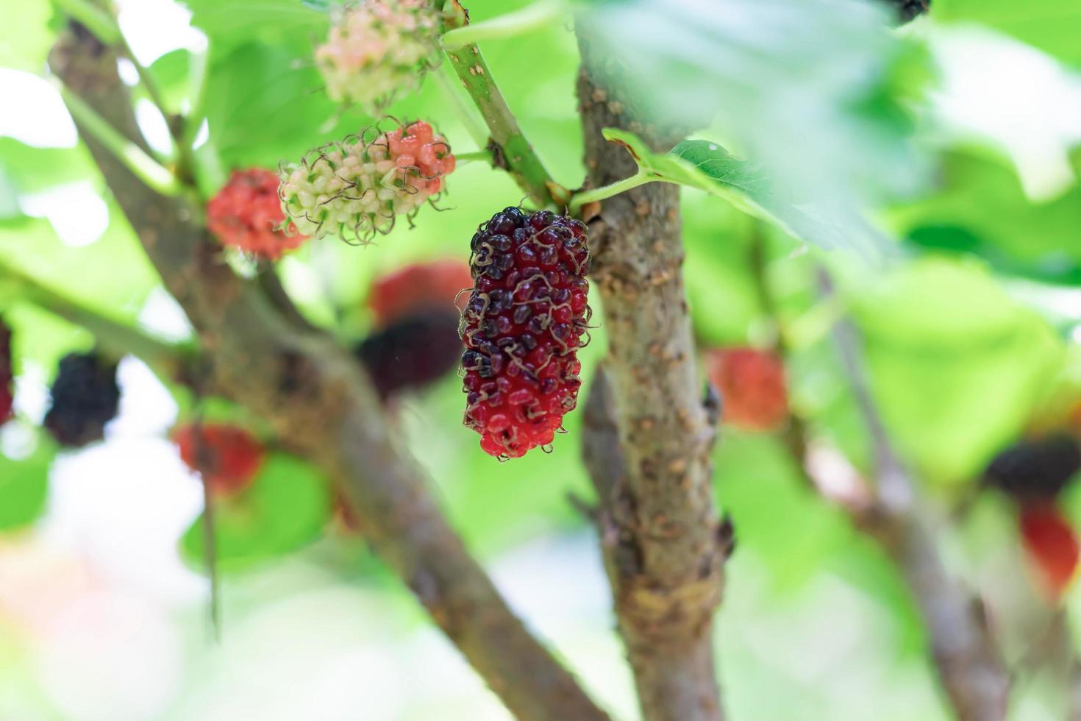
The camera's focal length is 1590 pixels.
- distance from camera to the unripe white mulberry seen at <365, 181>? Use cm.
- The camera is 18.2 cm from the unripe white mulberry seen at <365, 181>.
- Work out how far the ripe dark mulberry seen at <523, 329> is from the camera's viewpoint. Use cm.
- Close to 17.8 cm.
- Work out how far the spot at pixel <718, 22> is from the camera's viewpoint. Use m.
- 0.132 m or so.
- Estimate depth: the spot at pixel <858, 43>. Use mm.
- 134 mm.
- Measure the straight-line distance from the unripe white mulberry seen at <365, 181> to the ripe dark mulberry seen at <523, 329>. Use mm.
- roughly 25 mm
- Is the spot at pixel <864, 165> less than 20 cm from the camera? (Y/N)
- Y
